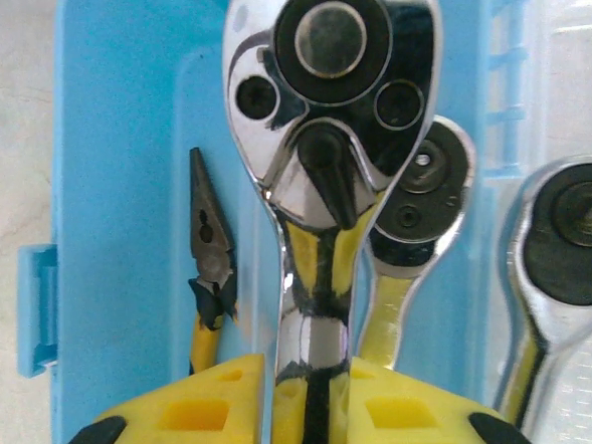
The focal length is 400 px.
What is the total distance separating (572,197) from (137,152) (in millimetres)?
168

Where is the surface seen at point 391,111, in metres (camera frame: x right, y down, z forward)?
(0.015, -0.017, 0.061)

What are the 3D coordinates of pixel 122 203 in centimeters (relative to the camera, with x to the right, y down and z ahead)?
(-7.8, -0.8, 17.5)

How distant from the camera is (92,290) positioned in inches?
6.34

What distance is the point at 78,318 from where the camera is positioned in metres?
0.15

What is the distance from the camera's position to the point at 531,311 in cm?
8.8

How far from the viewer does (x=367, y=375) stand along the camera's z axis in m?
0.08

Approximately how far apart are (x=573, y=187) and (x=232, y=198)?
14.9cm

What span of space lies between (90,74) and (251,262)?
10.8cm

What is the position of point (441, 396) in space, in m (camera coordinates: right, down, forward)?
(0.025, 0.030, 0.069)

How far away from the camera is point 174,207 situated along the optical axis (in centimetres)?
20.8

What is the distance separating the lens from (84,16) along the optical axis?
150 mm

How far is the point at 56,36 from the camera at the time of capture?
0.15 meters

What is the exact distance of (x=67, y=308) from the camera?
0.15m

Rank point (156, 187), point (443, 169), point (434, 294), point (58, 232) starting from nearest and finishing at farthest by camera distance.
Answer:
point (443, 169) → point (58, 232) → point (434, 294) → point (156, 187)

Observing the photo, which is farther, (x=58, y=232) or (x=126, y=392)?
(x=126, y=392)

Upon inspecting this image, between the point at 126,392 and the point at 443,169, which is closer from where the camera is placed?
the point at 443,169

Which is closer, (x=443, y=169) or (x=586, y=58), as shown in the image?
(x=443, y=169)

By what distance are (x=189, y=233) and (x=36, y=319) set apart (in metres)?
0.08

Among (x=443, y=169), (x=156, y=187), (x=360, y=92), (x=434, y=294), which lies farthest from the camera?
(x=156, y=187)

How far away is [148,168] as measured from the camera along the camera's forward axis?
191mm
